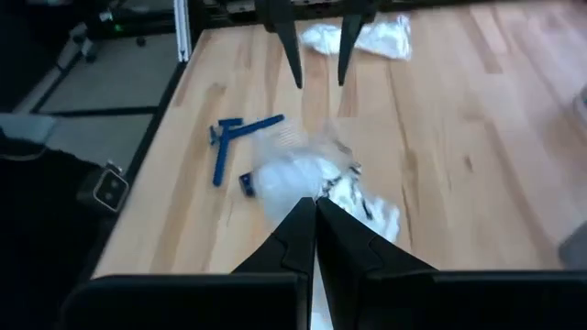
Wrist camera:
The range from the camera to the spot at pixel 139,132 is 67.3 inches.
The spot at pixel 322,205 has a depth from the camera of 3.8 inches.
Taking depth into account, the spot at pixel 364,20 and the spot at pixel 563,240 are 11.7 inches apart.
Between the spot at pixel 364,20 and the spot at pixel 194,291, the lens is nearest to the spot at pixel 194,291.
The range from the camera to the spot at pixel 563,240 is 11.8 inches.
